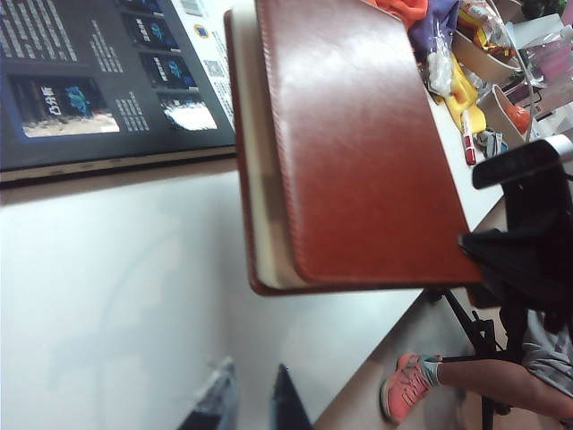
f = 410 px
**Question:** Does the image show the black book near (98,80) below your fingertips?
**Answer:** no

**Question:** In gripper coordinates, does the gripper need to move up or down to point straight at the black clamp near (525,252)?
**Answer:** down

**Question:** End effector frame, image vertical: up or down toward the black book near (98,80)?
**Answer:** up

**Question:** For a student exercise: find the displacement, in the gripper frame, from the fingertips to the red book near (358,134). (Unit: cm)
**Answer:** 4.5 cm right, 0.5 cm up, 16.8 cm forward

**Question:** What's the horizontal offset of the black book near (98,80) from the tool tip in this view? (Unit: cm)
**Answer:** 12.8 cm left

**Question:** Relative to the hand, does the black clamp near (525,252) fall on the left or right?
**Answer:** right

